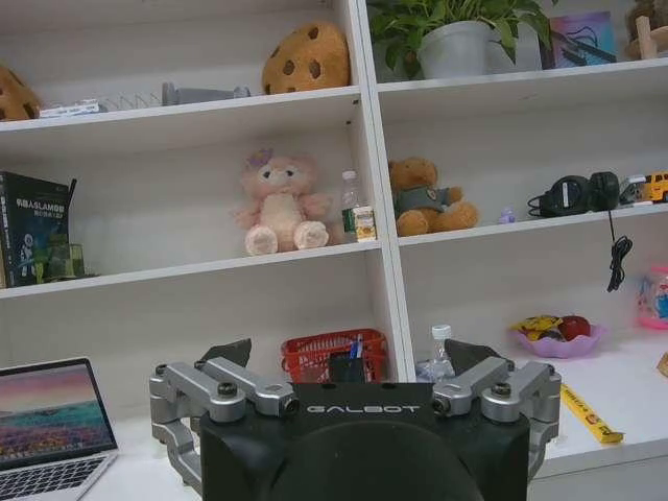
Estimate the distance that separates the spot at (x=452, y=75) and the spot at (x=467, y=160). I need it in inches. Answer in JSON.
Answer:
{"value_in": 10.9}
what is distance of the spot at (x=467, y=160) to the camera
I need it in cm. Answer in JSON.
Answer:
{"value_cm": 116.3}
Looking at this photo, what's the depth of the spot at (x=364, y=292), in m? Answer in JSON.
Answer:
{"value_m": 1.137}
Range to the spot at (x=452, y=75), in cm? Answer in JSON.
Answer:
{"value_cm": 95.5}
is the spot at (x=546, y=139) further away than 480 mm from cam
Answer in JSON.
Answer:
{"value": true}
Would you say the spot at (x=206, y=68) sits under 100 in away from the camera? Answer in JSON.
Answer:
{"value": true}
